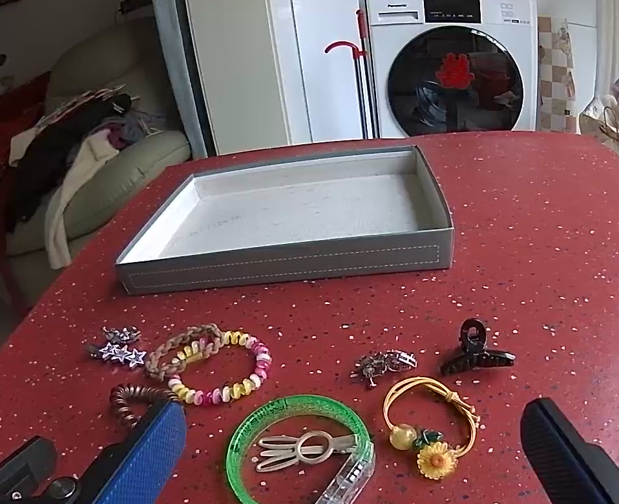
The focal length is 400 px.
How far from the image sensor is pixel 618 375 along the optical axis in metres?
0.179

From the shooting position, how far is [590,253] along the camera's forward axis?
0.924 feet

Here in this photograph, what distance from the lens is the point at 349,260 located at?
0.304m

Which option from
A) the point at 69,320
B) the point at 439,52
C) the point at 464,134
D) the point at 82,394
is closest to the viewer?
the point at 82,394

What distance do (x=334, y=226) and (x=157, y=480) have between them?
31.2 cm

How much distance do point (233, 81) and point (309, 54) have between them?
0.366 meters

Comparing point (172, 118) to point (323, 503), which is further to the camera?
point (172, 118)

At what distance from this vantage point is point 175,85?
120.0 centimetres

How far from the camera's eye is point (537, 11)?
109.8 cm

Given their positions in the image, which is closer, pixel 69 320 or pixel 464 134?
pixel 69 320

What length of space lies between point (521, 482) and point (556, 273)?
7.21 inches

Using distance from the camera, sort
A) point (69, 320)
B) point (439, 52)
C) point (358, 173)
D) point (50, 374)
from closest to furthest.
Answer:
point (50, 374) < point (69, 320) < point (358, 173) < point (439, 52)

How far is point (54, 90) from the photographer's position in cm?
153.6

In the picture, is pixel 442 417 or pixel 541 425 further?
pixel 442 417

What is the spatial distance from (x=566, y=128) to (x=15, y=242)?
2.043 m

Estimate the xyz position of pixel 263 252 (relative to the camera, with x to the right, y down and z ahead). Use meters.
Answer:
(-0.035, 0.000, 0.306)

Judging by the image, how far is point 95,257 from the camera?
1.465 feet

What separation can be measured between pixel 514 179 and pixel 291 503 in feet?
1.374

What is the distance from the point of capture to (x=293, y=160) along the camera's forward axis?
19.08 inches

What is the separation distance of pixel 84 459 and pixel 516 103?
1.522 metres

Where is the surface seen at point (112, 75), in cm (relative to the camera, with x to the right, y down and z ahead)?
(-87.1, -77.9, 146.2)

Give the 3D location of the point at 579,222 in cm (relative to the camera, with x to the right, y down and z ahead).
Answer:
(26.2, -3.5, 32.5)

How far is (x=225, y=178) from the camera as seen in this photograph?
19.63 inches
